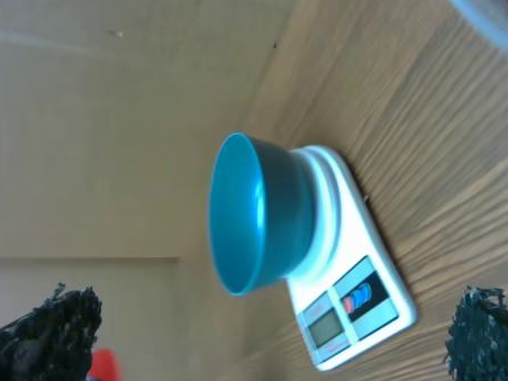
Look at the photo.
Q1. Between saying the white scale at x=354, y=308 is on the photo's right and saying it is on the photo's left, which is accurate, the first or the second?
A1. the first

Q2. Judging by the camera image, is 'the gripper is not to the right of the display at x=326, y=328' false or true?
A2. true

Q3. With the camera turning rightward, would whatever is at the centre of the current view leave the shot earlier or later than the white scale at x=354, y=308?
A3. earlier

